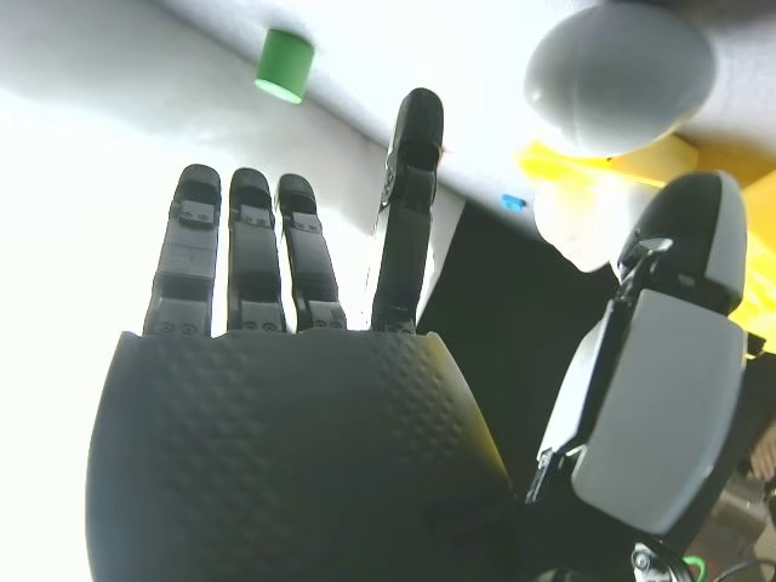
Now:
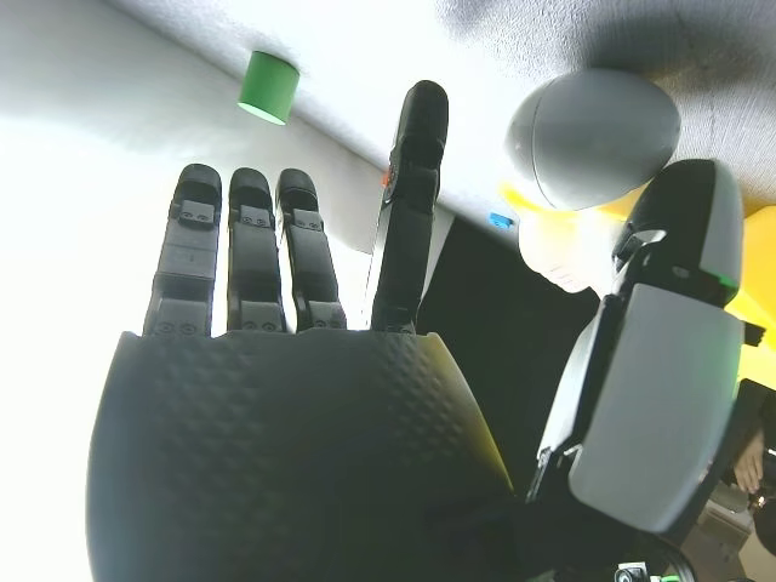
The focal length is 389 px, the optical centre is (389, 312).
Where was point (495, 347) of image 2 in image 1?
[508, 333]
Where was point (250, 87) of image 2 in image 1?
[267, 64]
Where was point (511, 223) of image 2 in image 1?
[523, 205]
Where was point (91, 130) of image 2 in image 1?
[110, 113]
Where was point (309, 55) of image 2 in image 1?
[325, 29]
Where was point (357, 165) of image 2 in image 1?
[368, 148]
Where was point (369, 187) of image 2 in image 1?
[379, 174]
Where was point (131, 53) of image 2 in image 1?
[148, 37]
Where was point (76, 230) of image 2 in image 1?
[98, 214]
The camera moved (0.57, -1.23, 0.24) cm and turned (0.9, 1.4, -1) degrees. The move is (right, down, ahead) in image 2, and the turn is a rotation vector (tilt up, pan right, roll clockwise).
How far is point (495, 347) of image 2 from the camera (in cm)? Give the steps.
Same point in image 1: (508, 333)
Lens distortion: small
Without the rotation = (508, 333) rotated by (-0.9, -1.4, 1) degrees = (497, 341)
Shift in y = 341 - 347 = -6 px, too small to triangulate
Depth by eye ~ 74.0 cm
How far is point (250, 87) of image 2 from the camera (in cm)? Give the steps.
Same point in image 1: (267, 64)
Lens distortion: too large to triangulate
Depth by eye ~ 21.3 cm
